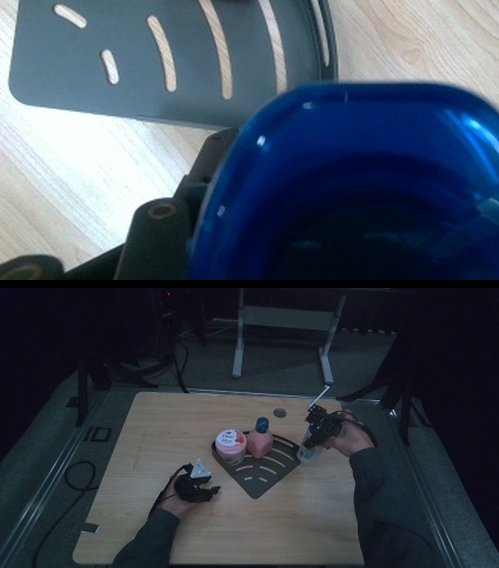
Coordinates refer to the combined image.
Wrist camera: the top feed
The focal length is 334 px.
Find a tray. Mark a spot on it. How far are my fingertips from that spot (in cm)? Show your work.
Where the fingertips would meet: pixel (290, 160), depth ≈ 11.2 cm
Tray: pixel (56, 59), depth ≈ 23.2 cm
Ahead = object depth - fingertip depth = 23.2 - 11.2 = 12.0 cm
Right of the fingertips ≈ -15.5 cm
Down from the fingertips ≈ -6.5 cm
Total distance = √(ahead² + right² + down²) = √(12.0² + (-15.5)² + (-6.5)²) = 20.7 cm
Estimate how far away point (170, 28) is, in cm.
23.7
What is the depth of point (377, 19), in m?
0.250
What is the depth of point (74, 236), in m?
0.238
